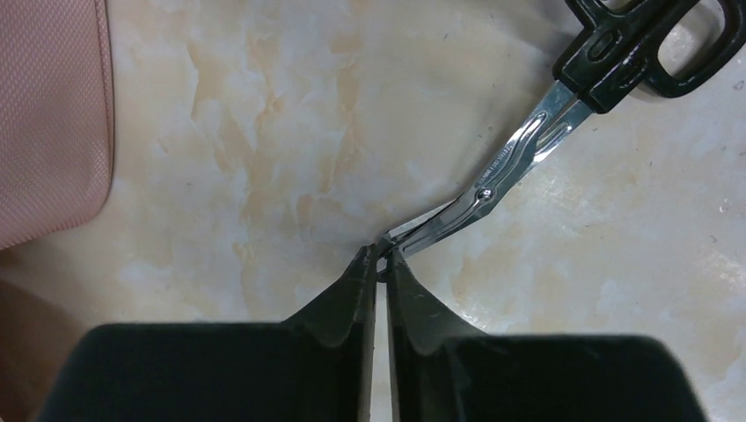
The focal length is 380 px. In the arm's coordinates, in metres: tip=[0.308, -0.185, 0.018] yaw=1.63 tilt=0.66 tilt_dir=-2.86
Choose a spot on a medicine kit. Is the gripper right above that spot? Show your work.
Medicine kit: pixel (45, 115)
Spot straight below the gripper: (381, 255)
Gap right in the image: about -0.108 m
Gap up in the image: about 0.054 m
Image right, in the arm's axes = (cos(yaw), sin(yaw)) = (cos(1.63), sin(1.63)) = (-0.059, 0.998)
Image up, in the arm's axes = (-sin(yaw), cos(yaw)) = (-0.998, -0.059)
Move = gap right * image right + gap up * image up = -0.108 * (-0.059, 0.998) + 0.054 * (-0.998, -0.059) = (-0.048, -0.111) m
Goal = tip + move = (0.308, -0.185) + (-0.048, -0.111) = (0.260, -0.296) m
Length of the move = sqrt((-0.048)^2 + (-0.111)^2) = 0.121 m
Lined up (within 0.02 m)? 0.121 >= 0.02, so no
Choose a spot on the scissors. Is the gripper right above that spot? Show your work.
Scissors: pixel (493, 180)
Spot straight below the gripper: (381, 255)
Gap right in the image: about 0.042 m
Gap up in the image: about 0.032 m
Image right, in the arm's axes = (cos(yaw), sin(yaw)) = (cos(1.63), sin(1.63)) = (-0.059, 0.998)
Image up, in the arm's axes = (-sin(yaw), cos(yaw)) = (-0.998, -0.059)
Move = gap right * image right + gap up * image up = 0.042 * (-0.059, 0.998) + 0.032 * (-0.998, -0.059) = (-0.034, 0.040) m
Goal = tip + move = (0.308, -0.185) + (-0.034, 0.040) = (0.274, -0.145) m
Length of the move = sqrt((-0.034)^2 + 0.040^2) = 0.052 m
Lined up (within 0.02 m)? 0.052 >= 0.02, so no
